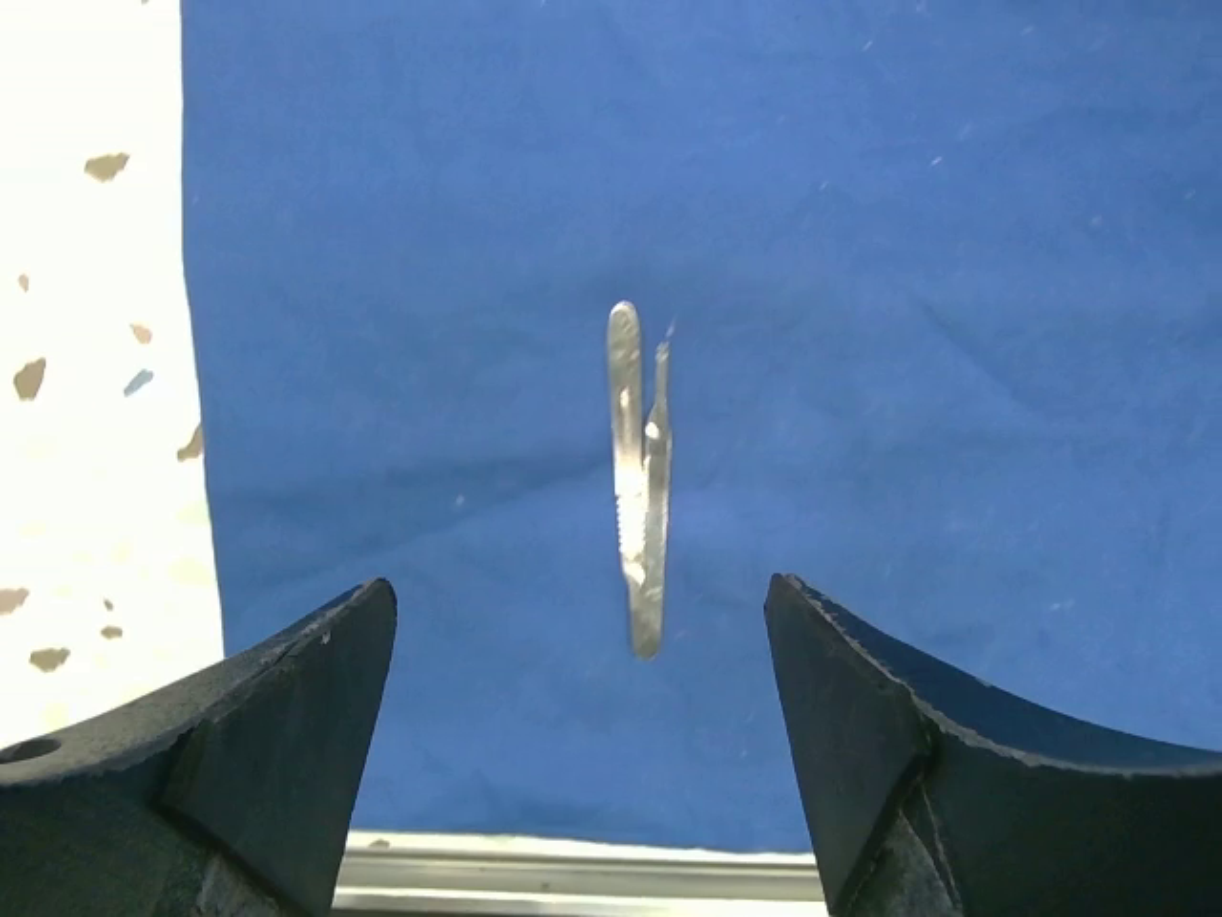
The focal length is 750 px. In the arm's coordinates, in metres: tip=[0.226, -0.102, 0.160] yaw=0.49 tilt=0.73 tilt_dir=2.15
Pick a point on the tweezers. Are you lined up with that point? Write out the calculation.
Tweezers: at (638, 447)
Where the gripper would land if lowered vertically: (625, 485)
Error right in the image: about 0.005 m
Error up in the image: about 0.014 m
Image right, in the arm's axes = (cos(yaw), sin(yaw)) = (cos(0.49), sin(0.49)) = (0.882, 0.471)
Image up, in the arm's axes = (-sin(yaw), cos(yaw)) = (-0.471, 0.882)
Move = error right * image right + error up * image up = 0.005 * (0.882, 0.471) + 0.014 * (-0.471, 0.882) = (-0.002, 0.015) m
Target = tip + move = (0.226, -0.102) + (-0.002, 0.015) = (0.224, -0.087) m
Distance to move = sqrt((-0.002)^2 + 0.015^2) = 0.015 m
Lined up (within 0.02 m)? 0.015 < 0.02, so yes
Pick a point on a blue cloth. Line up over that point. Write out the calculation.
Blue cloth: at (919, 228)
Where the gripper would land if lowered vertically: (625, 485)
Error right in the image: about 0.107 m
Error up in the image: about 0.096 m
Image right, in the arm's axes = (cos(yaw), sin(yaw)) = (cos(0.49), sin(0.49)) = (0.882, 0.471)
Image up, in the arm's axes = (-sin(yaw), cos(yaw)) = (-0.471, 0.882)
Move = error right * image right + error up * image up = 0.107 * (0.882, 0.471) + 0.096 * (-0.471, 0.882) = (0.049, 0.135) m
Target = tip + move = (0.226, -0.102) + (0.049, 0.135) = (0.275, 0.033) m
Distance to move = sqrt(0.049^2 + 0.135^2) = 0.144 m
Lined up before the move (within 0.02 m)? 0.144 >= 0.02, so no
